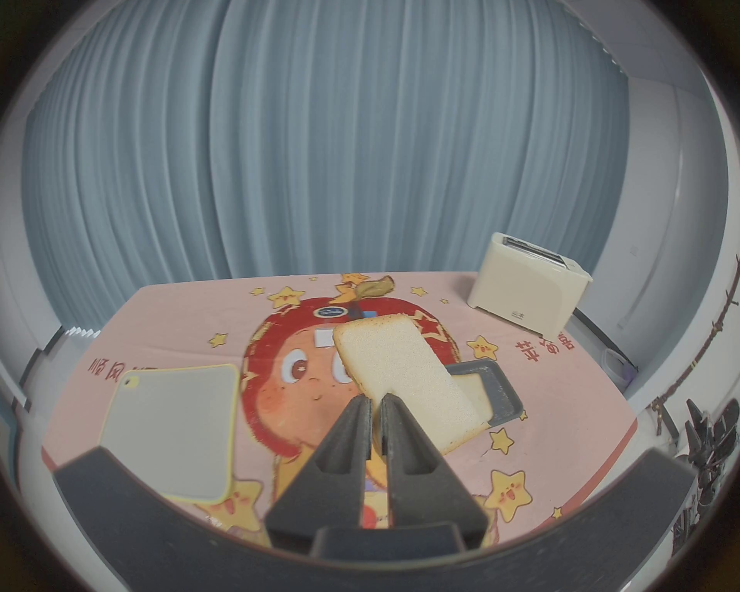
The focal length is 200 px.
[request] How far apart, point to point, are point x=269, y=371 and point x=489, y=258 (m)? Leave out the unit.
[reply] 0.447
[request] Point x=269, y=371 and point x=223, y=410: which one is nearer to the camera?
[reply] point x=223, y=410
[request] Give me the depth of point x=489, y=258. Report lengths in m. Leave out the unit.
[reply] 0.371
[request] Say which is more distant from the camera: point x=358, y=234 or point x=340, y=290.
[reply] point x=358, y=234
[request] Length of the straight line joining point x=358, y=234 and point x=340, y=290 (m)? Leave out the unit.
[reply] 0.591
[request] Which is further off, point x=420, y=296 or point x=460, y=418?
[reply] point x=420, y=296
